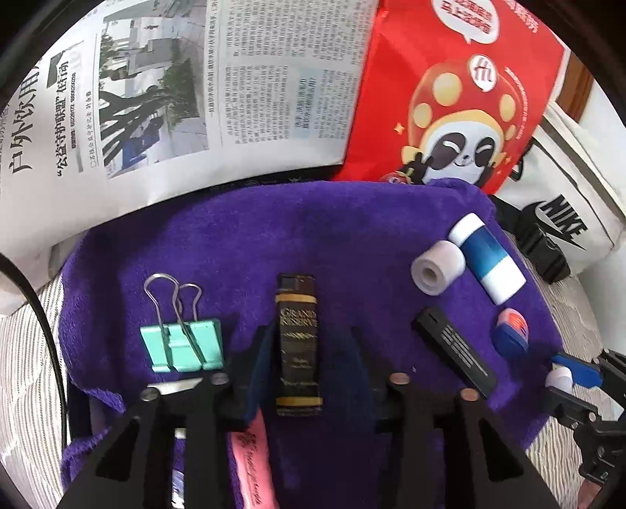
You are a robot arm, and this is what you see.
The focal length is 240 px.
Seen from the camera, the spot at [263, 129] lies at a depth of 12 cm.
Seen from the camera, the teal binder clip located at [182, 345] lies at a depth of 10 cm.
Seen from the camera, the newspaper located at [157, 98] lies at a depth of 8 cm.
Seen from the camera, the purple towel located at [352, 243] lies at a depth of 17 cm.
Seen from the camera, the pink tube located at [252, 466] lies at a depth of 8 cm.
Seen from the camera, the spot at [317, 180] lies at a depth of 17 cm.
